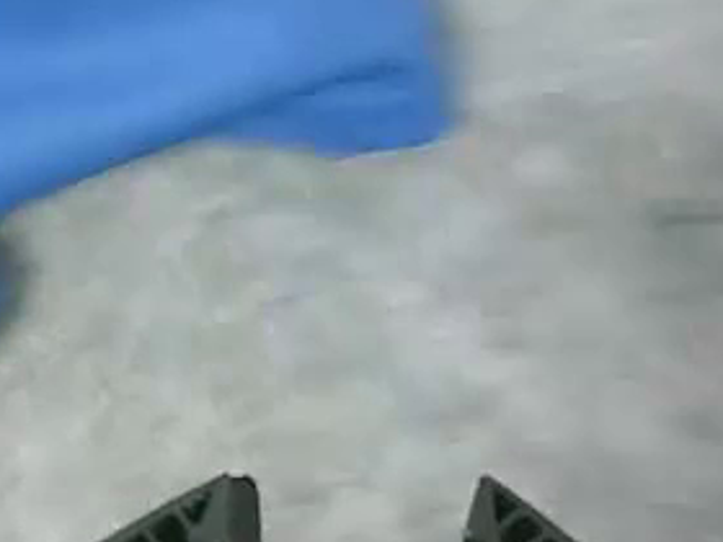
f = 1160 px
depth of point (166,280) 11 in
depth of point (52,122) 9 in
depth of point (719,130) 11 in
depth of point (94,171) 10 in
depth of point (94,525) 11 in
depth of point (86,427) 11 in
